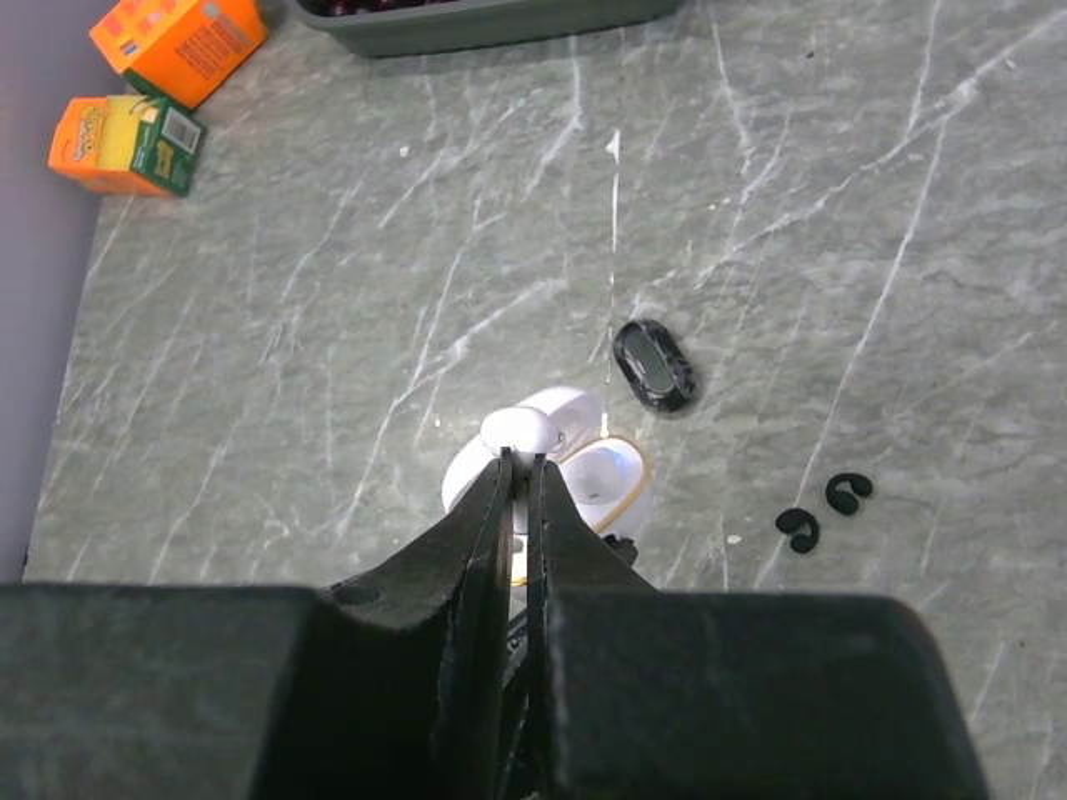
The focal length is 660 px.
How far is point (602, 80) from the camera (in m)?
0.50
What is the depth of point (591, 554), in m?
0.09
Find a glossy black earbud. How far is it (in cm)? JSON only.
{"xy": [791, 520], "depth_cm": 39.6}
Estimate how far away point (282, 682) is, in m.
0.03
